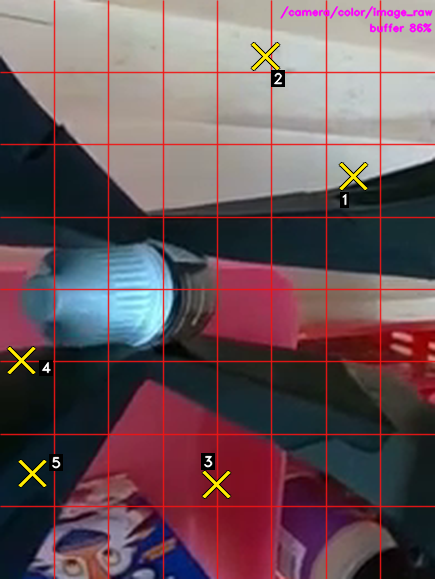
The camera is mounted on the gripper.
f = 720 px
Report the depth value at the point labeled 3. 35 centimeters
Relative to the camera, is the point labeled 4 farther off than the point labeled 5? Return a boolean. true
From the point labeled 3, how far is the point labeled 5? 29 centimeters
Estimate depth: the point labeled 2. 34 centimeters
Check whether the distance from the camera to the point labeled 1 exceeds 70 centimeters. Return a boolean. false
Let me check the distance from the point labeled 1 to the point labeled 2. 8 centimeters
